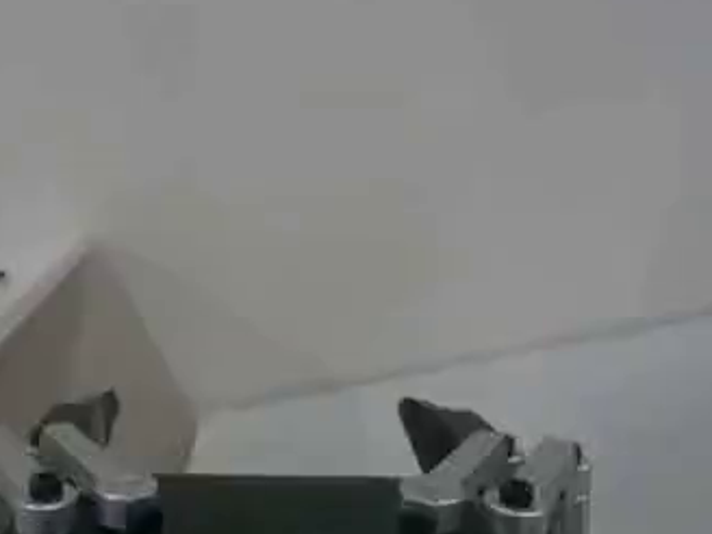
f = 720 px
Camera-wise, the spot at (124, 500) or the spot at (215, 7), which is closer?
=> The nearer one is the spot at (124, 500).
How far is the spot at (678, 24) from me, looking through this camera?
=> Its depth is about 60.9 cm.
Find the depth of the spot at (333, 302).
=> That's 66.9 cm.
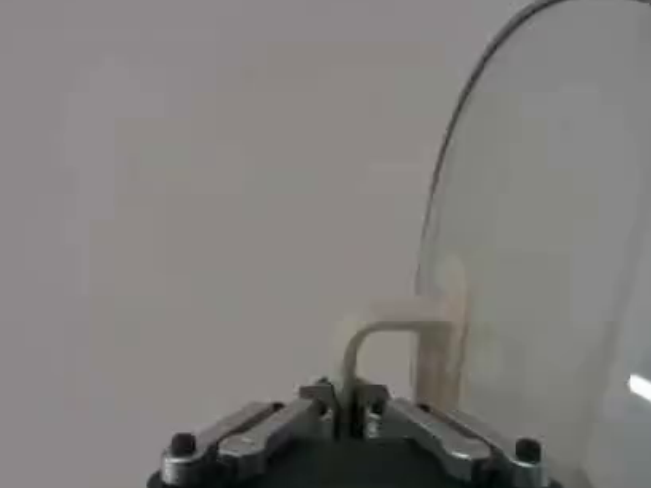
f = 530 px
How far is the spot at (331, 24) from me, looking through this camera?
=> Its depth is about 53.1 cm.
Find the depth of the spot at (317, 172).
=> That's 56.0 cm.
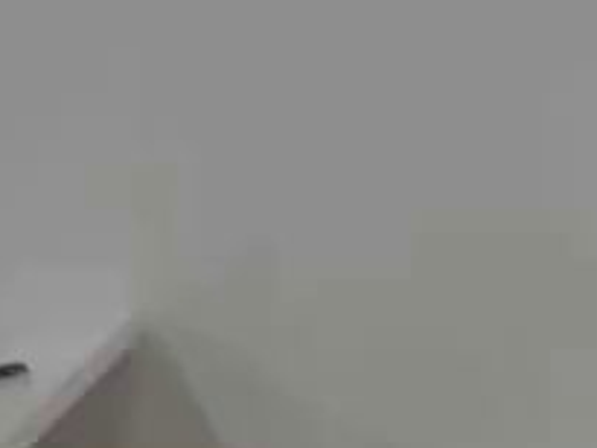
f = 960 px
How far is the spot at (117, 21) from me, looking through this camera?
=> Its depth is about 64.3 cm.
Find the depth of the spot at (554, 385).
=> That's 64.2 cm.
